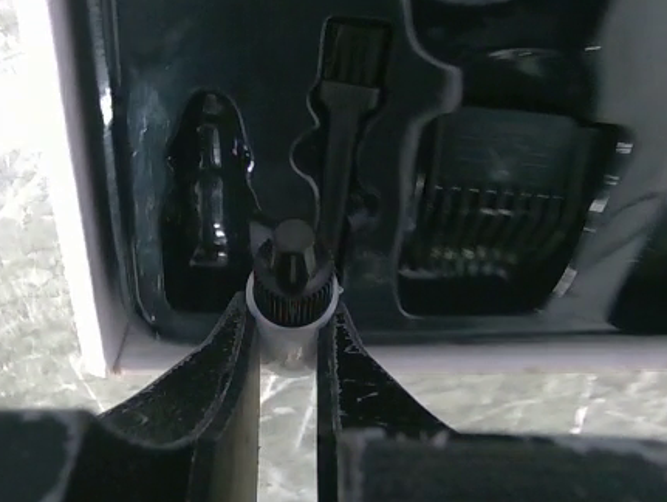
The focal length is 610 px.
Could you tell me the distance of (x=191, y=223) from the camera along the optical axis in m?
0.14

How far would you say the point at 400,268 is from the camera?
16.2cm

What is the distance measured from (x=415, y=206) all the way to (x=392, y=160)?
16mm

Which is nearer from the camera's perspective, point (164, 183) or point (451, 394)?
point (164, 183)

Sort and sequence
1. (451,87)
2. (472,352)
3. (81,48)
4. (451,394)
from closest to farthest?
(81,48), (451,87), (472,352), (451,394)

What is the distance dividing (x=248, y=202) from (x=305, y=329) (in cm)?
3.5

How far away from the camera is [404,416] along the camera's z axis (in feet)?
0.26

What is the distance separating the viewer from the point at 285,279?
4.83 inches

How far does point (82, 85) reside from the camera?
118 millimetres

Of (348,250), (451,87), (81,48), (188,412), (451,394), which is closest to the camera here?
(188,412)

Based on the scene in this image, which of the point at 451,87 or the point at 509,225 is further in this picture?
the point at 509,225

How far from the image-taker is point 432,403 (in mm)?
283

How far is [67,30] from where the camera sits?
11.1 cm

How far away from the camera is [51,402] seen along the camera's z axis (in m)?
0.25

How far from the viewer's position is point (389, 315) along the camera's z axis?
169 millimetres

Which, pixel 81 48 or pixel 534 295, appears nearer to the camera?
pixel 81 48

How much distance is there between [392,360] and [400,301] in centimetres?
1.8

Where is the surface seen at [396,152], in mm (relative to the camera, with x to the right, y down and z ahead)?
(15, -23, 141)

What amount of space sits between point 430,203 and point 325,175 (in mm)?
30

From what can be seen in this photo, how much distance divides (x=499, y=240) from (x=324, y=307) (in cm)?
6.1

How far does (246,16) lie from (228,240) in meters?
0.06

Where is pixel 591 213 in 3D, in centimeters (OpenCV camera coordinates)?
(6.9, -1.0, 16.2)

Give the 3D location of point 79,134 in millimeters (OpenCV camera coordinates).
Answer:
(-53, -24, 124)
